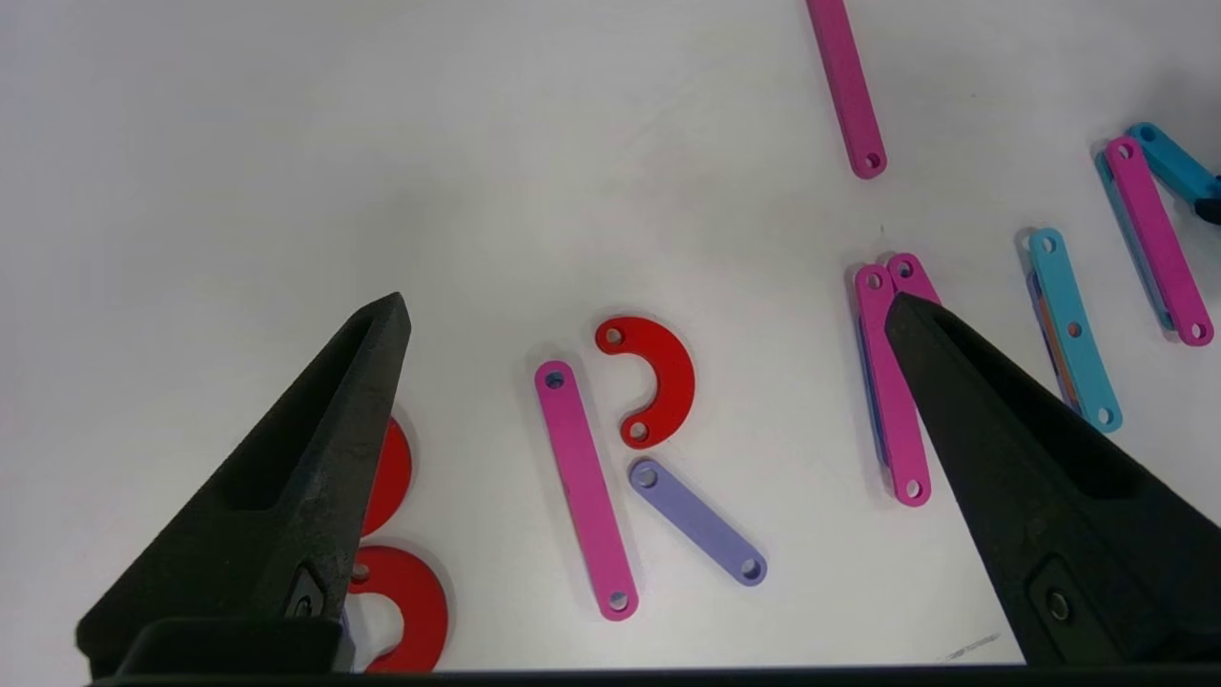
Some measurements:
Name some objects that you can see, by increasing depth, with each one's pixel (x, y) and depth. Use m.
red curved plastic piece: [397, 574], 0.294 m
red curved plastic piece: [393, 472], 0.296 m
purple plastic bar: [590, 509], 0.304 m
purple plastic bar: [651, 480], 0.315 m
red curved plastic piece: [672, 365], 0.320 m
purple plastic bar: [897, 415], 0.325 m
purple plastic bar: [907, 273], 0.336 m
light blue plastic bar: [1096, 401], 0.341 m
purple plastic bar: [860, 132], 0.345 m
purple plastic bar: [1135, 185], 0.358 m
light blue plastic bar: [1188, 178], 0.367 m

